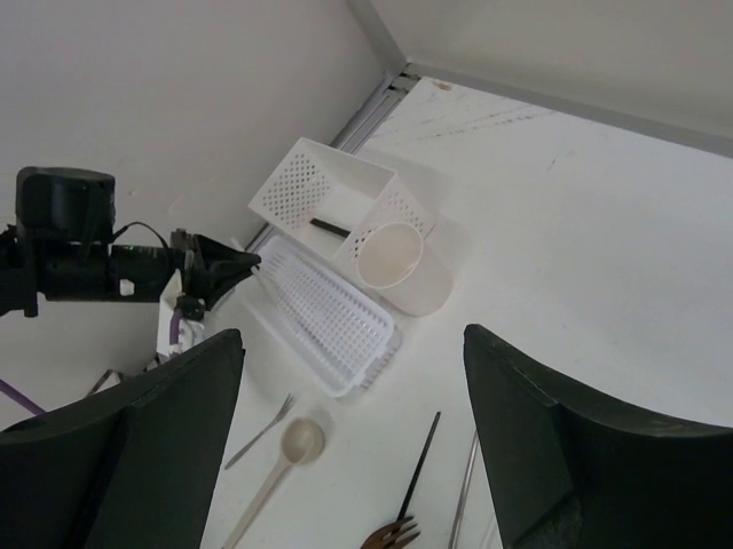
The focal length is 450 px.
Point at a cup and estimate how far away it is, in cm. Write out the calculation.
Pixel: (397, 265)
Opposite edges: (372, 233), (432, 312)
Apparent span = √((432 − 372)² + (312 − 233)²) = 99 px
Real span ≈ 10.4 cm
Distance = focal length × real span ÷ apparent span = 450 × 10.4 ÷ 99 = 47.3 cm
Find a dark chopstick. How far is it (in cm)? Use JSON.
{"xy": [414, 483], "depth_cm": 41.4}
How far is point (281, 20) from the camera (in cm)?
69.4
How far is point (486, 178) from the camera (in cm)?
53.9
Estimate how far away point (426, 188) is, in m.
0.584
